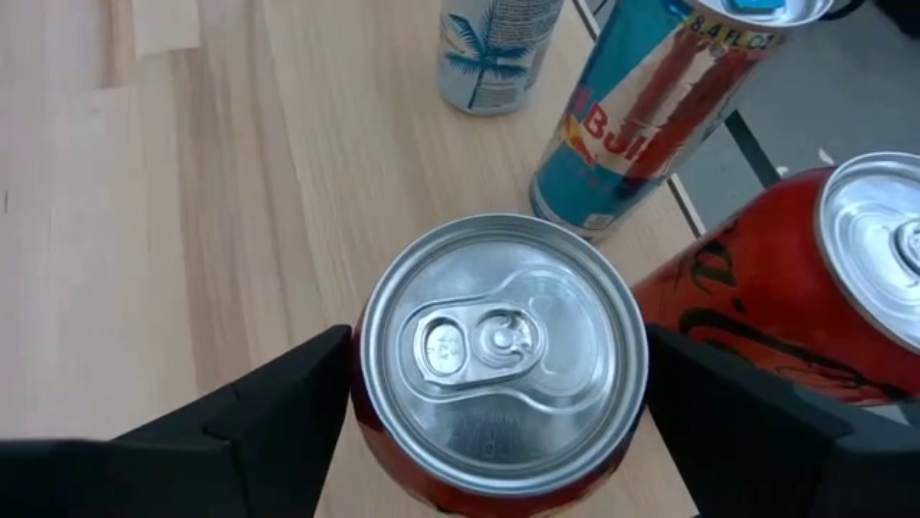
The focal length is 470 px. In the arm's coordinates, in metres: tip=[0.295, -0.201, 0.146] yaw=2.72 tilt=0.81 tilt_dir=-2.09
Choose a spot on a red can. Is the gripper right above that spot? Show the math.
Red can: pixel (495, 359)
Where the gripper would land: (502, 341)
Error right in the picture ≈ -0.006 m
Error up in the picture ≈ -0.009 m
Picture right, in the arm's axes = (cos(yaw), sin(yaw)) = (cos(2.72), sin(2.72)) = (-0.912, 0.409)
Picture up, in the arm's axes = (-sin(yaw), cos(yaw)) = (-0.409, -0.912)
Move = error right * picture right + error up * picture up = -0.006 * (-0.912, 0.409) + (-0.009) * (-0.409, -0.912) = (0.009, 0.006) m
Target = tip + move = (0.295, -0.201) + (0.009, 0.006) = (0.304, -0.195) m
Length of the move = sqrt(0.009^2 + 0.006^2) = 0.011 m
Lined up (within 0.02 m)? 0.011 < 0.02, so yes
